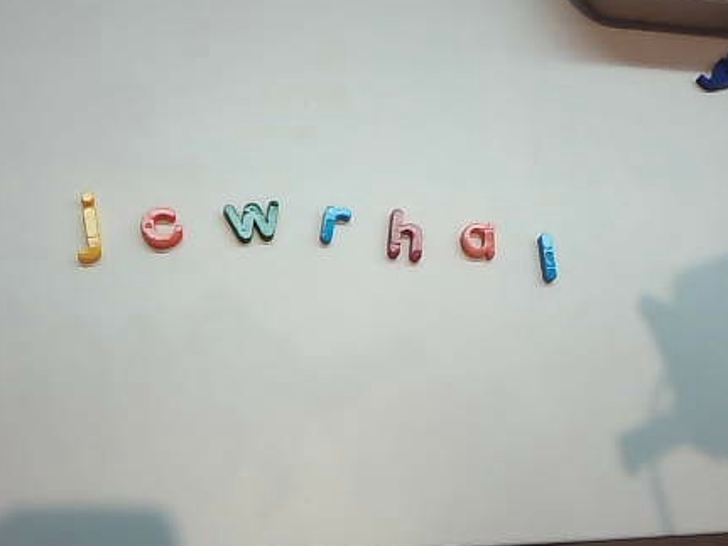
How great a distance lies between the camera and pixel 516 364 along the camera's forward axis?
45.6 centimetres

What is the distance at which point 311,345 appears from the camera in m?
0.435

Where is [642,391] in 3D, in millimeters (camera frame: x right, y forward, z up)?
(170, 467, -72)

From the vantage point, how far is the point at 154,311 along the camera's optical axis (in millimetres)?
425

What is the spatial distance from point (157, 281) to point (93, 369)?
0.196 feet

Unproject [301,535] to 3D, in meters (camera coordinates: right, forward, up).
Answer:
(-0.033, 0.395, -0.137)

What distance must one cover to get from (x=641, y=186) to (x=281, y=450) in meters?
0.302

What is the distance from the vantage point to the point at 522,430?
44.2 cm

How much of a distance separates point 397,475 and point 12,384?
0.684 feet

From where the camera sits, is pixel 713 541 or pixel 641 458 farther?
pixel 713 541

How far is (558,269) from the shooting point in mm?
487

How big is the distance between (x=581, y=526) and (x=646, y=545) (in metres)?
0.861

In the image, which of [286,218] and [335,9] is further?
[335,9]

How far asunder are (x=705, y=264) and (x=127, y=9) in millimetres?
410

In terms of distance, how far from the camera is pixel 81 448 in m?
0.390

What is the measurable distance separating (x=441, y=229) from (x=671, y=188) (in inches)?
6.72

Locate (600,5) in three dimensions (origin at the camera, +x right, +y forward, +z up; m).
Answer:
(0.171, 0.566, 0.192)

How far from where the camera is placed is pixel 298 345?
0.434 m

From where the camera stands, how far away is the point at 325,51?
0.515 metres

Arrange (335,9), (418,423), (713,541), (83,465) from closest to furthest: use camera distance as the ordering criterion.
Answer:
(83,465) < (418,423) < (335,9) < (713,541)

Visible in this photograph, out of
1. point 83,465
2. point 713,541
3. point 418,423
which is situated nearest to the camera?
point 83,465

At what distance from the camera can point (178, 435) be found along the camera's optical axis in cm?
40.2

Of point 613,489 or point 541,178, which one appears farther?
point 541,178
